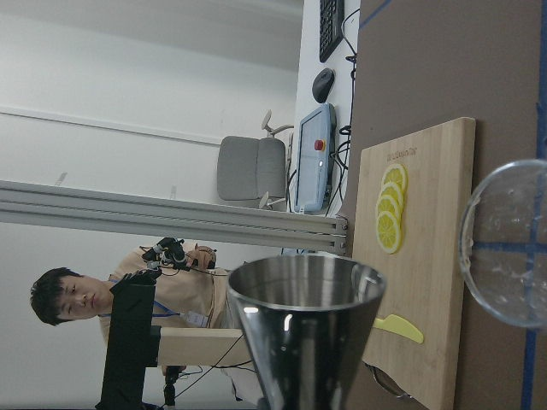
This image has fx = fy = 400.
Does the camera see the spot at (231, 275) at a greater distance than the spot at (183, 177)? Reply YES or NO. NO
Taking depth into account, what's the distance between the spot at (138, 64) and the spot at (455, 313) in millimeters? 2560
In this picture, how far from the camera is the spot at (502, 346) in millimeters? 380
